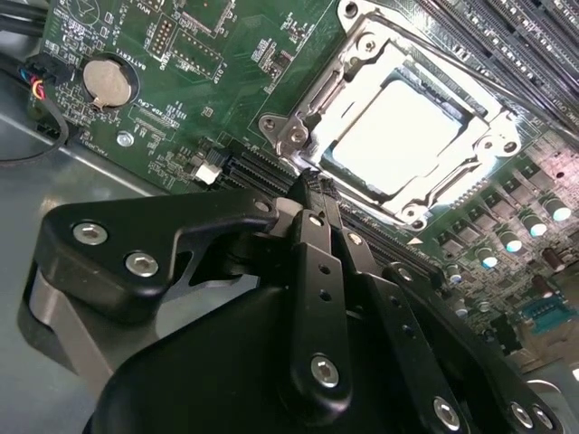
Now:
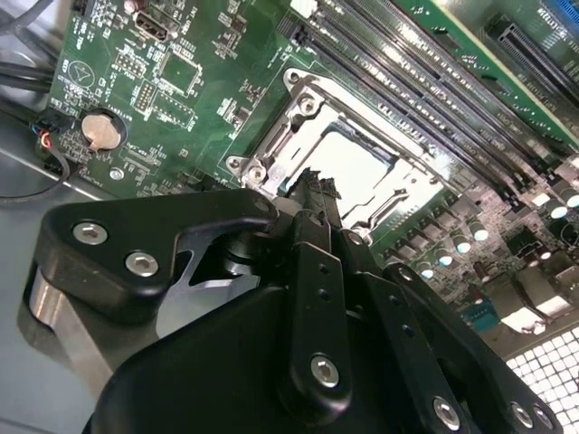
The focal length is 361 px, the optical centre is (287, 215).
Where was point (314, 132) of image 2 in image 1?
[372, 81]
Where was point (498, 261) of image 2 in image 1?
[572, 247]
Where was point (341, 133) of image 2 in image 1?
[406, 83]
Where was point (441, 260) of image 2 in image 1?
[509, 245]
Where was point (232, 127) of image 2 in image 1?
[268, 78]
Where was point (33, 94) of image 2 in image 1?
[24, 40]
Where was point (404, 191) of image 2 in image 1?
[475, 159]
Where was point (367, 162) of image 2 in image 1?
[434, 121]
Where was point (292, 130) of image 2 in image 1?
[345, 79]
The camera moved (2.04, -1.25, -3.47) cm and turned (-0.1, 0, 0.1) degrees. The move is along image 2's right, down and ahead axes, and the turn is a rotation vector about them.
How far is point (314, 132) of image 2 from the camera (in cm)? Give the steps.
Same point in image 1: (372, 81)
Lens distortion: small
With the camera's turn undone = (372, 81) rotated by (0.1, 0, -0.1) degrees = (372, 80)
Shift in x = 372 - 314 = 58 px
Pixels from centre = 372 - 287 = 85 px
Depth = (focal length * move right - pixels from centre * move ahead) / shift = (361 * 2.04 - 85 * (-3.47)) / 58 = (736.44 - (-294.95)) / 58 = 1031.39 / 58 = 17.8 cm
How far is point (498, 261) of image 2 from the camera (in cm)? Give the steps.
Same point in image 1: (572, 247)
Lens distortion: small
With the camera's turn undone = (572, 247) rotated by (0.1, 0, -0.1) degrees = (572, 246)
Shift in x = 572 - 498 = 74 px
Pixels from centre = 572 - 287 = 285 px
Depth = (focal length * move right - pixels from centre * move ahead) / shift = (361 * 2.04 - 285 * (-3.47)) / 74 = (736.44 - (-988.95)) / 74 = 1725.39 / 74 = 23.3 cm
